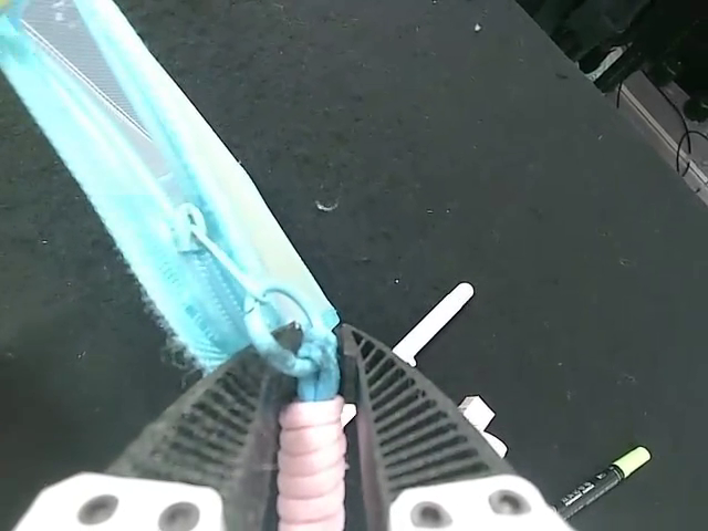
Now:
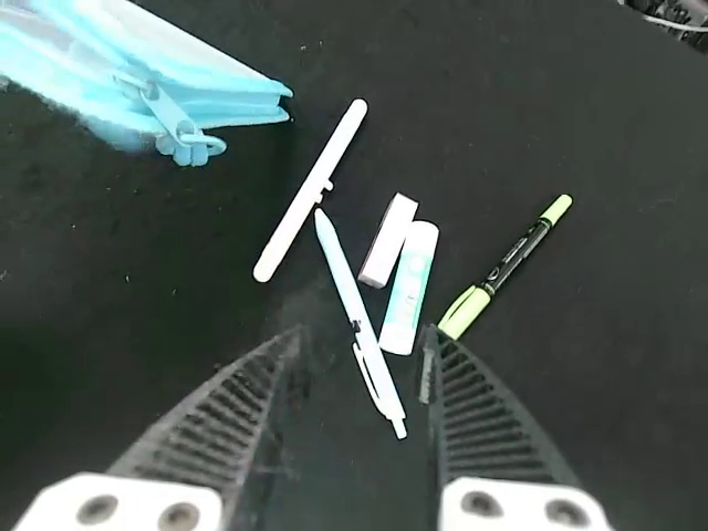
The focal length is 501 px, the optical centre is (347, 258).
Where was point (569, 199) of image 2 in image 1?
[647, 454]
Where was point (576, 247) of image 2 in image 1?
[640, 506]
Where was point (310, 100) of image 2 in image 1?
[420, 268]
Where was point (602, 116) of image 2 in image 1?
[699, 373]
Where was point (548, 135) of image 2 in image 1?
[641, 376]
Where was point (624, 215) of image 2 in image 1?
[695, 485]
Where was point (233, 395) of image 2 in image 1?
on the gripper
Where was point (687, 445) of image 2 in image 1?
out of view
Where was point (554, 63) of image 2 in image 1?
[666, 303]
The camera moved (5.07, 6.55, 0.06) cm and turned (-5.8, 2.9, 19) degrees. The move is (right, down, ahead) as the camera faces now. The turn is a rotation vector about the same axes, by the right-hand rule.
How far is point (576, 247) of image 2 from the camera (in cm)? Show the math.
Match in image 1: (640, 506)
Lens distortion: small
With the camera's turn undone = (640, 506) rotated by (5.8, -2.9, -19) degrees = (650, 344)
Disparity in y = 344 - 247 = 97 px
Pixels from centre = 344 - 258 = 86 px
Depth = (focal length * move down - pixels from centre * move ahead) / disparity = (501 * 6.55 - 86 * 0.06) / 97 = (3281.55 - 5.16) / 97 = 3276.39 / 97 = 33.8 cm
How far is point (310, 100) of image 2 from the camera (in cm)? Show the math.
Match in image 1: (420, 268)
Lens distortion: small
With the camera's turn undone = (420, 268) rotated by (5.8, -2.9, -19) degrees = (386, 198)
Disparity in y = 198 - 100 = 98 px
Pixels from centre = 198 - 258 = -60 px
Depth = (focal length * move down - pixels from centre * move ahead) / disparity = (501 * 6.55 - (-60) * 0.06) / 98 = (3281.55 - (-3.6)) / 98 = 3285.15 / 98 = 33.5 cm
